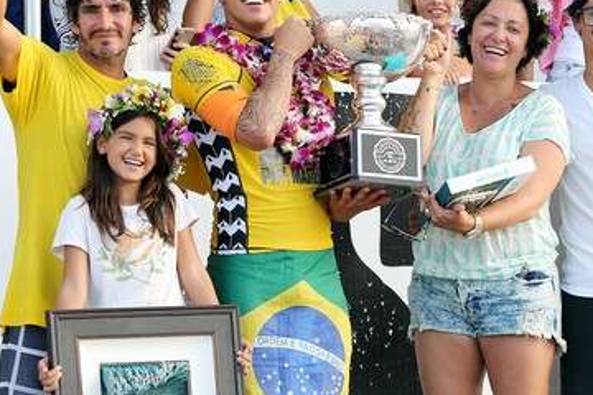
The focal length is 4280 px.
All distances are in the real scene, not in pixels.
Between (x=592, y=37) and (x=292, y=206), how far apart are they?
117cm

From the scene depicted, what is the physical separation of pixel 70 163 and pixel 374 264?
6.37 ft

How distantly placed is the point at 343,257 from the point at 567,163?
114 cm

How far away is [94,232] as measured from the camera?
1040cm

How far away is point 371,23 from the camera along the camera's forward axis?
10764 millimetres

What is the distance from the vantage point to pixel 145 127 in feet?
34.3

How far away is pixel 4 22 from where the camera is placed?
34.7ft

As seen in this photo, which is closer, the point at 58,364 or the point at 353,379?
the point at 58,364

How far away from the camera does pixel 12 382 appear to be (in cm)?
1055

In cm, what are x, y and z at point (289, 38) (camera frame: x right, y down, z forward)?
(-2, -39, 1063)

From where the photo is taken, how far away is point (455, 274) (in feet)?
36.1

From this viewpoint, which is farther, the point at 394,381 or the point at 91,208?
the point at 394,381

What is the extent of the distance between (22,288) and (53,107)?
47cm

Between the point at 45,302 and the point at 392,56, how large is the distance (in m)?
1.12

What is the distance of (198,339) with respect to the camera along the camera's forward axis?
10360 mm

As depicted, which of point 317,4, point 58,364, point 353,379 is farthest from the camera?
point 317,4

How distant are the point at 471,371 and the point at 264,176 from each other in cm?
81

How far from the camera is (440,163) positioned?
11.2 metres

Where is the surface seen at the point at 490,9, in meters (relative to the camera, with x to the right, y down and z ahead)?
(0.51, -0.50, 11.30)

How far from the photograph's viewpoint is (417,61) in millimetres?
11152

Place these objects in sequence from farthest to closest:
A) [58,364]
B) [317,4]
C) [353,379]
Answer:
[317,4]
[353,379]
[58,364]

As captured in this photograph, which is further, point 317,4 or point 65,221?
point 317,4

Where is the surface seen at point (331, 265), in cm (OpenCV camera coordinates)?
(9, 18, 1097)
